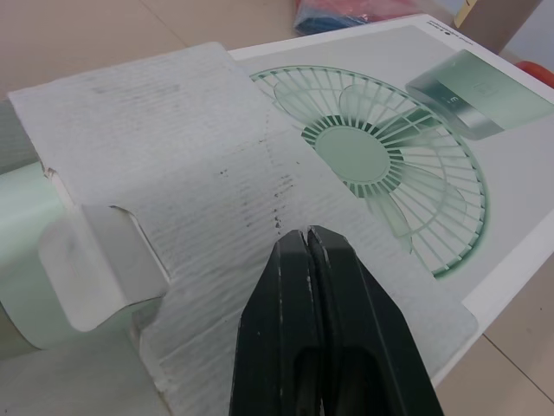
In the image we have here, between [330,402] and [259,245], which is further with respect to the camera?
[259,245]

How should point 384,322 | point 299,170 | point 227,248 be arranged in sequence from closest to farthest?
point 384,322
point 227,248
point 299,170

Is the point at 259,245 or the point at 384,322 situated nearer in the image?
the point at 384,322

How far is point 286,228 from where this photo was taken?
0.347 feet

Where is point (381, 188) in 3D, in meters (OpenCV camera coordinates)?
(0.039, -0.008, 0.130)

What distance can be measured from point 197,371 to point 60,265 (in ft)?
0.144

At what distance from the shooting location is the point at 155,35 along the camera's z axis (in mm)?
289

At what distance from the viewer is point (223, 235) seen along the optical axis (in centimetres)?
10.0

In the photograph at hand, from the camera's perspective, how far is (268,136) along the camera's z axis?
0.410ft

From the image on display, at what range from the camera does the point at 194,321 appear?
0.086 metres

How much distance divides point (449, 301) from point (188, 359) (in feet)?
0.258

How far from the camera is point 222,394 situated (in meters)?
0.079

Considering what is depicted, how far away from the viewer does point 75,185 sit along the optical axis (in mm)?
97

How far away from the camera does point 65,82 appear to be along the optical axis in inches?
4.55

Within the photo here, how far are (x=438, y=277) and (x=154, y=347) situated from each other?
9.2 centimetres

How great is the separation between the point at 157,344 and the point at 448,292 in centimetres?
8.6

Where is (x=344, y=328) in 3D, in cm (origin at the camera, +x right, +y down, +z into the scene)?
(1.2, 2.2, 6.1)

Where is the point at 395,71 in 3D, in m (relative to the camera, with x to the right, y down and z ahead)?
(0.061, -0.072, 0.176)

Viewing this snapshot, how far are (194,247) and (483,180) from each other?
4.82 inches

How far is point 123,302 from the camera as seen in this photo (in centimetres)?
8.1

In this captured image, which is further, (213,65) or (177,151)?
(213,65)

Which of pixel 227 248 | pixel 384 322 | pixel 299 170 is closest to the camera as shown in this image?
pixel 384 322

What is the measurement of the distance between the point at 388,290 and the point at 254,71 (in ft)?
0.369
